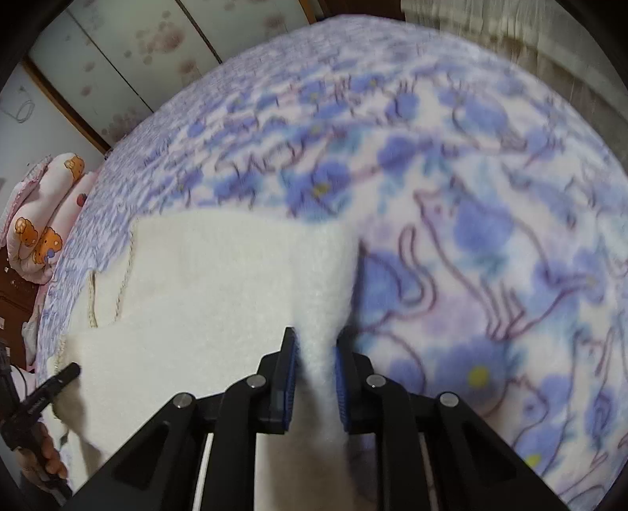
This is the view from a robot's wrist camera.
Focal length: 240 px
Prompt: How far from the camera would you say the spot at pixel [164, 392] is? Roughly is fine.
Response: 0.14 m

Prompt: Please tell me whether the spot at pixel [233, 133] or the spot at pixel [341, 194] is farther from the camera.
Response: the spot at pixel [233, 133]

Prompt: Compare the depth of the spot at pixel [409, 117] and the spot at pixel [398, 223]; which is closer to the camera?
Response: the spot at pixel [398, 223]

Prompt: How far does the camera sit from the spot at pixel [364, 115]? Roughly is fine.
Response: 0.21 m

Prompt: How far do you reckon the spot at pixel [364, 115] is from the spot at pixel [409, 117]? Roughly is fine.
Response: 0.05 m

